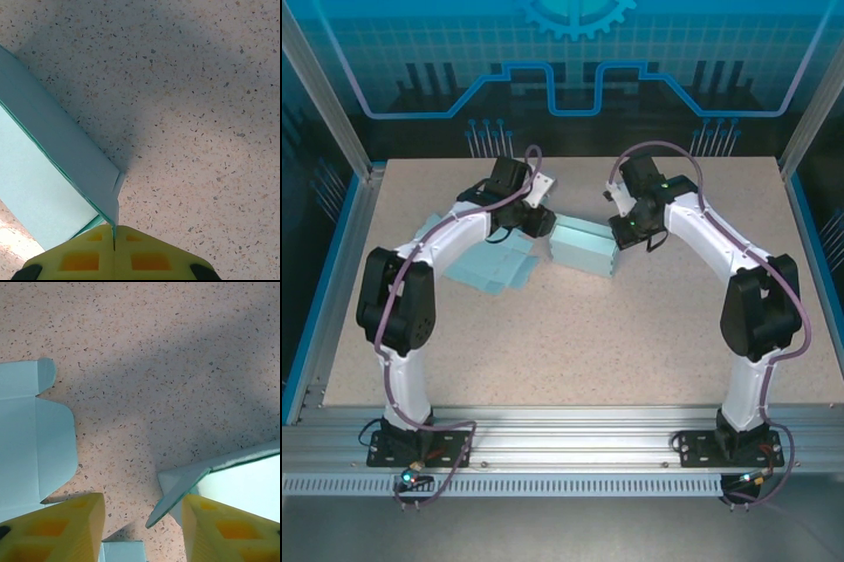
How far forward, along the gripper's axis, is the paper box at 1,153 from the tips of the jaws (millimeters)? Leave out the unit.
34
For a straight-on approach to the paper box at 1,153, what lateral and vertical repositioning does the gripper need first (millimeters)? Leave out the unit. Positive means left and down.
(+55, -19)
